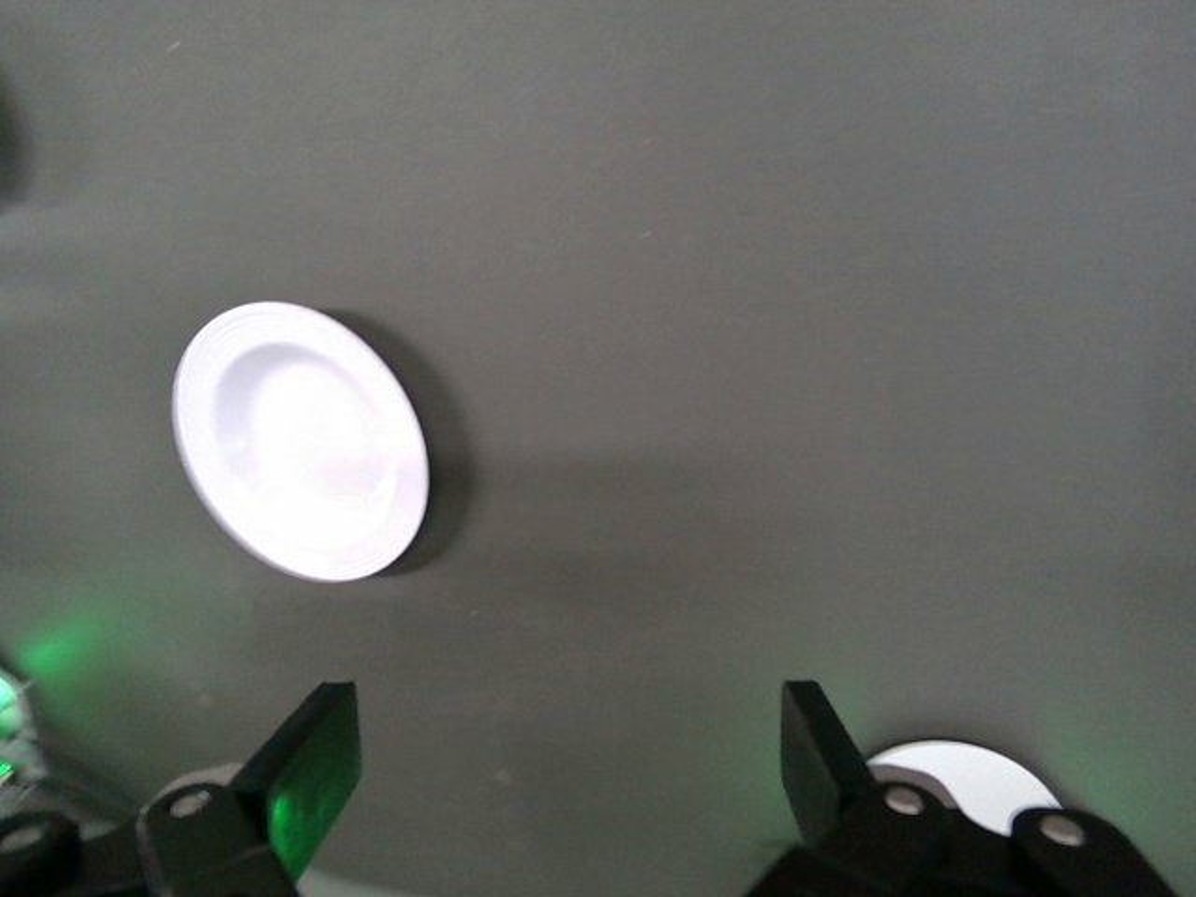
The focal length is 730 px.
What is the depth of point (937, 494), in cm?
44.5
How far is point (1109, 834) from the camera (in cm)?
9.5
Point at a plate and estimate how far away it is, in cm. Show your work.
Location: (296, 425)
Edge pixels: (217, 317), (384, 567)
Apparent size = √((384 − 217)² + (567 − 317)²) = 301 px
Real size ≈ 22.0 cm
Distance = focal length × real size / apparent size = 730 × 22.0 / 301 = 53.4 cm
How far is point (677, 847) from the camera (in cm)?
60.7
